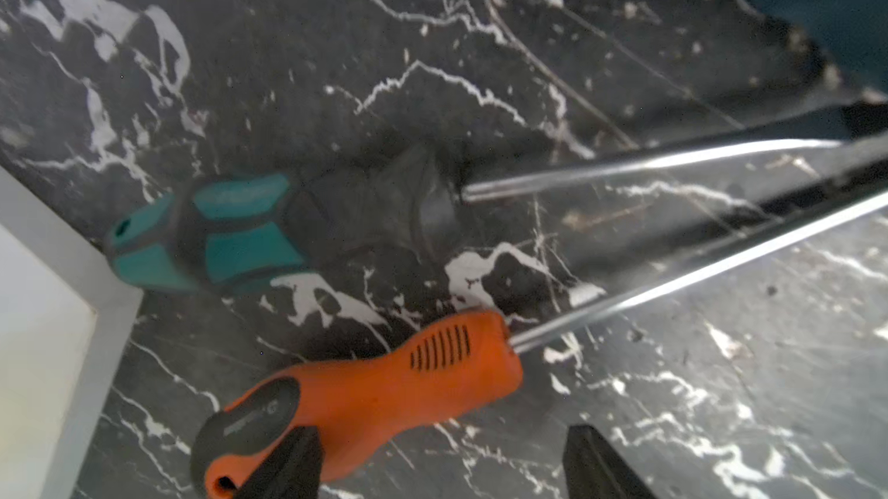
How deep is the teal-and-black screwdriver at [237, 235] relative to the fingertips, in the gripper's pointing direction?
15 millimetres
You're trying to reach the orange screwdriver at [382, 399]. Move left or right?
A: right
B: left
B: left
How far forward, along the gripper's axis, is the orange screwdriver at [382, 399] from the tips of the jaws?
6 millimetres
